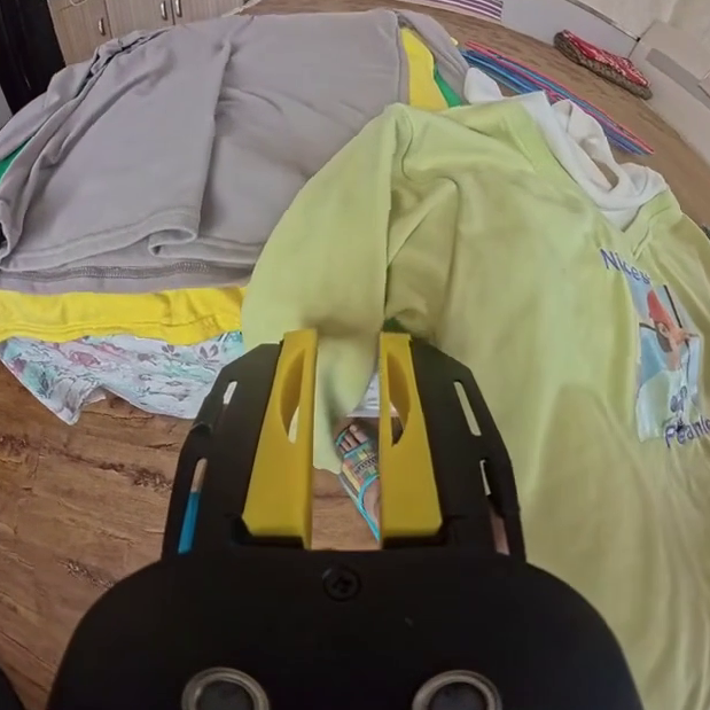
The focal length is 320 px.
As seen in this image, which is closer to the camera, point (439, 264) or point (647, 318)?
point (439, 264)

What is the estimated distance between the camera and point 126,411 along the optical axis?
823 millimetres

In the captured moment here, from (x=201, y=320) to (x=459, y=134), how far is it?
0.287 metres

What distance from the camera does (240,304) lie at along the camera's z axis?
234 mm

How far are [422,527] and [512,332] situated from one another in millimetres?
167

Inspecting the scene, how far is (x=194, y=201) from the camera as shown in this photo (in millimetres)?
210

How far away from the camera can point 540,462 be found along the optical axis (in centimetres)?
19.0

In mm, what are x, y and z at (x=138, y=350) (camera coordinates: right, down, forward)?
(-232, -1, 301)

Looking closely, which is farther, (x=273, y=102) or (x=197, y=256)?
(x=273, y=102)

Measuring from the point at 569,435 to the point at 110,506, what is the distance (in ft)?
3.454

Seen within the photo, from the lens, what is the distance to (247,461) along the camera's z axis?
75 mm

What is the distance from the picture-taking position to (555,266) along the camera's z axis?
0.226 metres

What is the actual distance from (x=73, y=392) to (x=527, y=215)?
2.525 feet

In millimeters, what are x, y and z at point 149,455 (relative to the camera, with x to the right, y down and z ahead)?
(-577, 293, 785)

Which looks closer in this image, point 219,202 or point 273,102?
point 219,202

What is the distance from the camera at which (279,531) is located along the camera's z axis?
2.48 inches

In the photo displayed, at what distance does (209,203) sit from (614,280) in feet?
1.282

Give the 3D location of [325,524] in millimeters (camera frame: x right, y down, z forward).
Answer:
(-76, 440, 775)

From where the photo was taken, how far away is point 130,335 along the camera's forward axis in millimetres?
267

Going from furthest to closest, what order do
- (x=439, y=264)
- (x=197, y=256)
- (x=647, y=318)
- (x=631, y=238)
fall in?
(x=631, y=238) → (x=647, y=318) → (x=197, y=256) → (x=439, y=264)

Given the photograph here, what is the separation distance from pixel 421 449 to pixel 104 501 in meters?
1.043

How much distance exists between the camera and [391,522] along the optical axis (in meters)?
0.064

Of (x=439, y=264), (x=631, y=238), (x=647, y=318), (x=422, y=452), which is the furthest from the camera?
(x=631, y=238)
